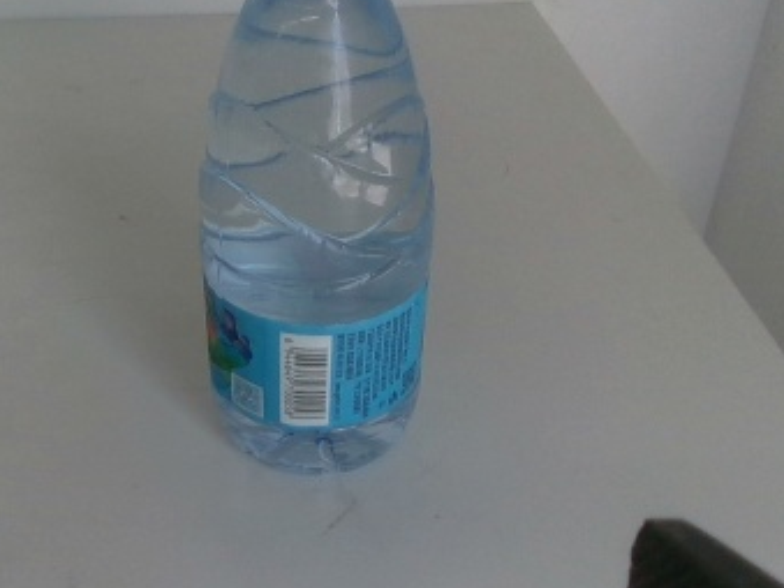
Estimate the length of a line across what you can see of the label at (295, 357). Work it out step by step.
Physical span ≈ 6.1 cm
Opposite edges: (208, 357), (418, 359)
Apparent span = √((418 - 208)² + (359 - 357)²) = 210 px
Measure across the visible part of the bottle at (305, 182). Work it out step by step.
Physical span ≈ 6.1 cm
Opposite edges: (202, 182), (431, 182)
Apparent span = 431 - 202 = 229 px
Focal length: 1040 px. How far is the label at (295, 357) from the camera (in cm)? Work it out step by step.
Distance from the camera = focal length · physical span / apparent span = 1040 · 6.1 / 210 = 30.2 cm
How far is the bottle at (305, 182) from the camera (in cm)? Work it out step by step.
Distance from the camera = focal length · physical span / apparent span = 1040 · 6.1 / 229 = 27.7 cm
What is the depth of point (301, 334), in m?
0.279
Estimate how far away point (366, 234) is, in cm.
26.8
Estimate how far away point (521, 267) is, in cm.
41.4
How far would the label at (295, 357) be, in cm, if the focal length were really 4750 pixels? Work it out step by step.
Distance from the camera = focal length · physical span / apparent span = 4750 · 6.1 / 210 = 138.0 cm
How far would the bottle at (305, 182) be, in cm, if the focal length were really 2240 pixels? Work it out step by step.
Distance from the camera = focal length · physical span / apparent span = 2240 · 6.1 / 229 = 59.7 cm
